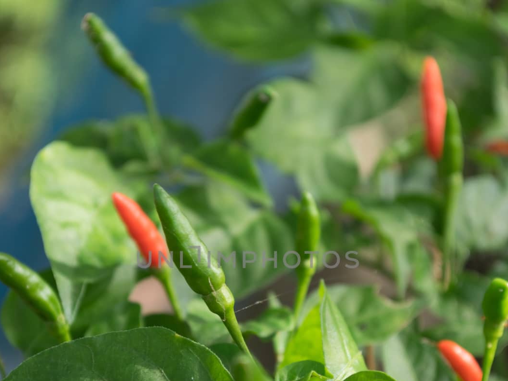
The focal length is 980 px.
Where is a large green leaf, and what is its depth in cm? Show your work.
Location: (80, 217)
Opposite edges: (69, 144), (74, 317)
Span in the image = sqrt((74 - 69)^2 + (317 - 144)^2) = 173 px
Actual span: about 4.5 cm
Depth = focal length * actual span / span in the image = 980 * 4.5 / 173 = 25.5 cm
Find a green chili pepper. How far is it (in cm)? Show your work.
Location: (450, 183)
Opposite edges: (447, 286), (452, 101)
Span in the image = sqrt((452 - 447)^2 + (286 - 101)^2) = 185 px
Actual span: about 5.5 cm
Depth = focal length * actual span / span in the image = 980 * 5.5 / 185 = 29.1 cm
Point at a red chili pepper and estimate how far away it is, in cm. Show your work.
Location: (433, 107)
Opposite edges: (431, 57), (436, 159)
Span in the image = sqrt((436 - 431)^2 + (159 - 57)^2) = 102 px
Actual span: about 3.3 cm
Depth = focal length * actual span / span in the image = 980 * 3.3 / 102 = 31.7 cm
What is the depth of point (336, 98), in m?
0.34
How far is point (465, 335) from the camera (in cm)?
27.2
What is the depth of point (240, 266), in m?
0.28
